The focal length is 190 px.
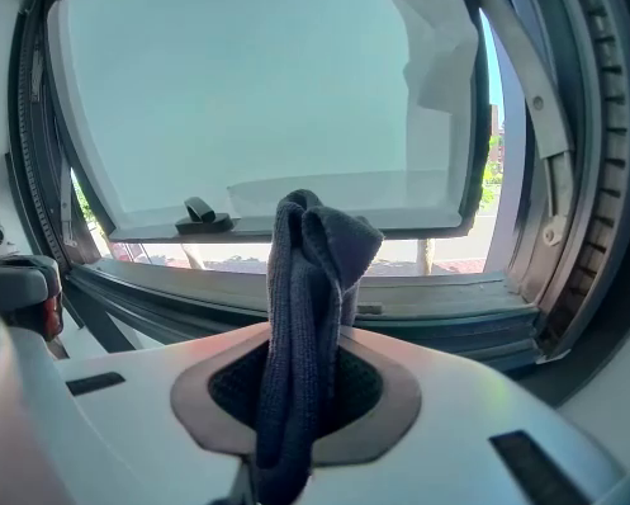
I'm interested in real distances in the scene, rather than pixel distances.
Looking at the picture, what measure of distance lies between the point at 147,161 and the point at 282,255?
0.391 m

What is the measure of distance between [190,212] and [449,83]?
36.2cm

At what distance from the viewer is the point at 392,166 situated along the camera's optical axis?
21.7 centimetres

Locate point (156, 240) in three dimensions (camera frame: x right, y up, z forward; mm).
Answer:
(-328, 18, 324)

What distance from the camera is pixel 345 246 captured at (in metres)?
0.088

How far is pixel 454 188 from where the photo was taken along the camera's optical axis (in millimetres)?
196

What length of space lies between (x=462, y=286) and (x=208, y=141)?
0.382m

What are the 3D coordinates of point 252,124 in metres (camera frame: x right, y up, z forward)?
(-0.081, 0.167, 0.211)

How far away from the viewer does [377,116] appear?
183 mm

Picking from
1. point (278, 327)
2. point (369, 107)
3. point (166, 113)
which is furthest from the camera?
point (166, 113)

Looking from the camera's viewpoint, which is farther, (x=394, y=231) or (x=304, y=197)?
(x=394, y=231)

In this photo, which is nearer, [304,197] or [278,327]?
[278,327]

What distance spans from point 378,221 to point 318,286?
0.605ft

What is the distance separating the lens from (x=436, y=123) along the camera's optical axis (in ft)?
0.558

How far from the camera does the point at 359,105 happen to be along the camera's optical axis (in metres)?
0.179

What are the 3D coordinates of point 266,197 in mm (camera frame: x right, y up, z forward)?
(-73, 83, 276)

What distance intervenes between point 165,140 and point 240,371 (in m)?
0.364

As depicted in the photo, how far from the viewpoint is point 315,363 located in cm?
7.5

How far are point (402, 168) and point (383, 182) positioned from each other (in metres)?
0.030

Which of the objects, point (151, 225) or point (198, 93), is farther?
point (151, 225)

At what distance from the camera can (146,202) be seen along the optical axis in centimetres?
32.5

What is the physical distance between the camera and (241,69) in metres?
0.166

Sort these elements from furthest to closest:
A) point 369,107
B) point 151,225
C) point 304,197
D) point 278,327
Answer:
point 151,225 > point 369,107 > point 304,197 > point 278,327
